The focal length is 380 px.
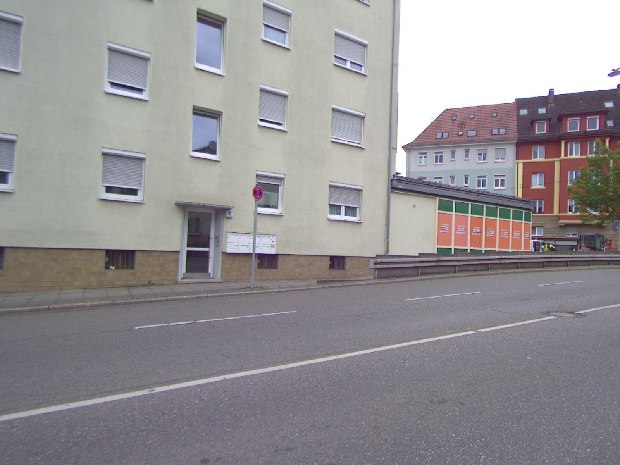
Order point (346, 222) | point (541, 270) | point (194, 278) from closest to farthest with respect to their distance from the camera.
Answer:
point (194, 278), point (346, 222), point (541, 270)

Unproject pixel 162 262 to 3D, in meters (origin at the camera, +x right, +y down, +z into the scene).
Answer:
(-4.44, 0.87, 11.78)

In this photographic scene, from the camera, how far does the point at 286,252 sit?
45.4 ft

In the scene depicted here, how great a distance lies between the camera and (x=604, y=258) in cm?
2139

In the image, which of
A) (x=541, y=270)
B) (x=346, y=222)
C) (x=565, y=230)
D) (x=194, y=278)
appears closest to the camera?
(x=194, y=278)

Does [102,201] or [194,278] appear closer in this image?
[102,201]

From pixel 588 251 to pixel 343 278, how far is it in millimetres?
16199

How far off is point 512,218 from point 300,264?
13354 millimetres

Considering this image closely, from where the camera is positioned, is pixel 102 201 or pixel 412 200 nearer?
pixel 102 201

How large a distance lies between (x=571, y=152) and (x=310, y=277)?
45463 millimetres

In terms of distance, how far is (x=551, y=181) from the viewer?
45.7m

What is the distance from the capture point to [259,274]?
525 inches

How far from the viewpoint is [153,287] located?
1064cm

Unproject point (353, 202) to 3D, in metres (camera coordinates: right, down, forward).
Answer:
(1.80, -1.19, 15.44)

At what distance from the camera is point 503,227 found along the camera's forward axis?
20157 millimetres

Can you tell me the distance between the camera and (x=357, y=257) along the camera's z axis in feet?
50.4

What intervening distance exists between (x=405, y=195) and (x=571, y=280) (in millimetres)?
7040

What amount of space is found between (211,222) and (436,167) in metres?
44.6

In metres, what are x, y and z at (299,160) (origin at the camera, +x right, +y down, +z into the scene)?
(-0.38, -2.55, 14.06)

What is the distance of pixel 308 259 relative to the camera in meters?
14.2

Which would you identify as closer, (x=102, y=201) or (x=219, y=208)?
(x=102, y=201)

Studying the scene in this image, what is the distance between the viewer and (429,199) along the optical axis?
1747cm

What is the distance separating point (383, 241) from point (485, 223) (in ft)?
23.0
